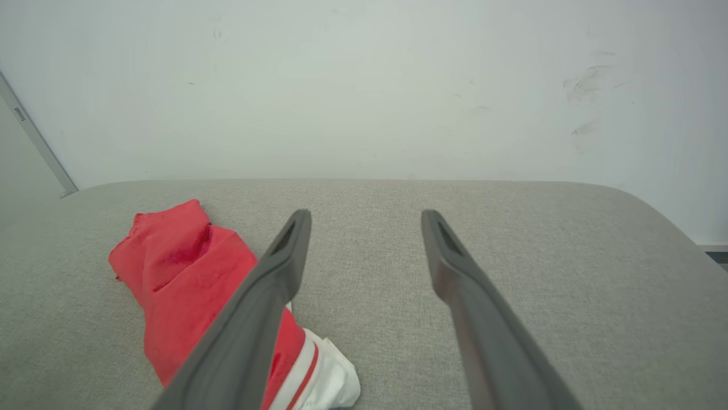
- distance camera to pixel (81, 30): 61 cm
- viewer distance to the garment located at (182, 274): 24 cm
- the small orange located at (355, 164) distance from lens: not in the image
